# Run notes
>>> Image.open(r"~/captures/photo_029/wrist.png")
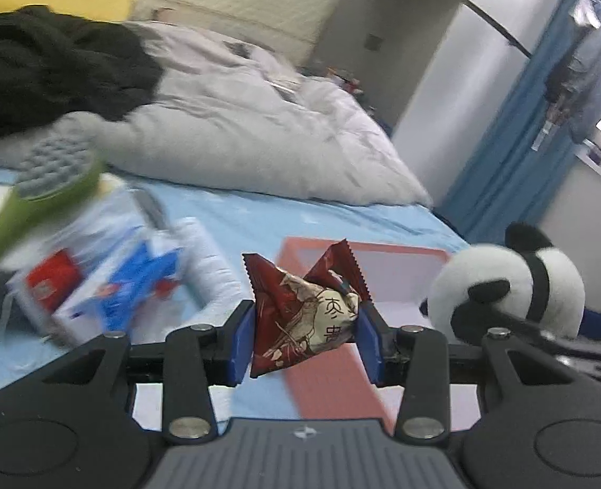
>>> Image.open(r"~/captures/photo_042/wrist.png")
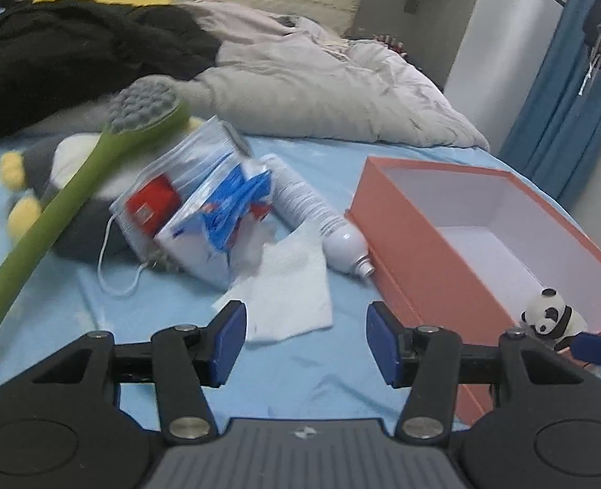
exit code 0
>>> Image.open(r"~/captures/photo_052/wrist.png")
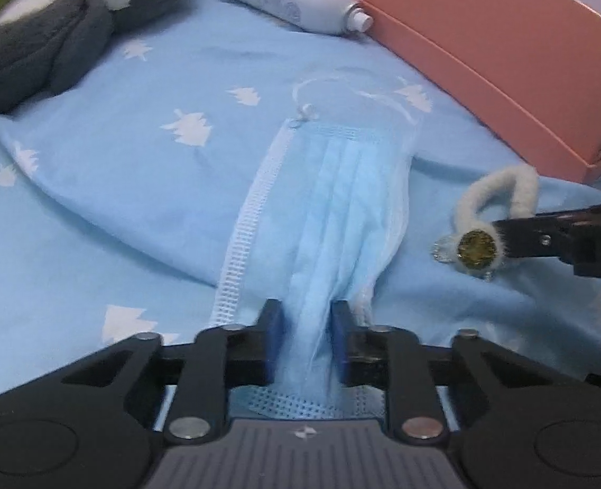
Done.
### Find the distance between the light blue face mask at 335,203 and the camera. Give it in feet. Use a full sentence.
The camera sees the light blue face mask at 335,203 at a depth of 0.6 feet.

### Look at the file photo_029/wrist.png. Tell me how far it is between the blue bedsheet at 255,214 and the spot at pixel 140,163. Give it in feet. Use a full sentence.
The straight-line distance between the blue bedsheet at 255,214 and the spot at pixel 140,163 is 0.7 feet.

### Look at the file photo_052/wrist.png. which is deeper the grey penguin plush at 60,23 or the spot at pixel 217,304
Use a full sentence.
Of the grey penguin plush at 60,23 and the spot at pixel 217,304, the one farther from the camera is the grey penguin plush at 60,23.

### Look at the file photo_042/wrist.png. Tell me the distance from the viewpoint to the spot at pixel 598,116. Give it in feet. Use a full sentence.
The distance from the camera to the spot at pixel 598,116 is 5.7 feet.

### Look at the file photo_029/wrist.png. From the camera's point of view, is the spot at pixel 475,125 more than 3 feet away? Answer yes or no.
yes

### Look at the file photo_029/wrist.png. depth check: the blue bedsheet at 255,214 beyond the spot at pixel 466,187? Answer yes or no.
no

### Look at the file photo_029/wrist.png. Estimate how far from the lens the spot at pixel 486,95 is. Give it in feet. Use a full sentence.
The range from the camera to the spot at pixel 486,95 is 6.9 feet.

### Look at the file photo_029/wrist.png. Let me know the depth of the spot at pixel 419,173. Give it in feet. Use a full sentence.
The distance from the camera to the spot at pixel 419,173 is 7.7 feet.

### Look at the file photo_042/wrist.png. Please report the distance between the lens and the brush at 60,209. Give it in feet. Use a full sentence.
In camera coordinates, the brush at 60,209 has a depth of 1.1 feet.

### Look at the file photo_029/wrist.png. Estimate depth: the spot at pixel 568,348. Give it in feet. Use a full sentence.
The distance between the lens and the spot at pixel 568,348 is 0.4 feet.

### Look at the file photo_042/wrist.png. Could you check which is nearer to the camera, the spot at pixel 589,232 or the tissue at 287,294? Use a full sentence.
Between the spot at pixel 589,232 and the tissue at 287,294, the lens is nearest to the tissue at 287,294.

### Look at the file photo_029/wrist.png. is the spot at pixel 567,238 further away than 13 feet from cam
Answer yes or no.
no

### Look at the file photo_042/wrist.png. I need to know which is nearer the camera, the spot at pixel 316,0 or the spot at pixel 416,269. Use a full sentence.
Between the spot at pixel 316,0 and the spot at pixel 416,269, the one more in the foreground is the spot at pixel 416,269.

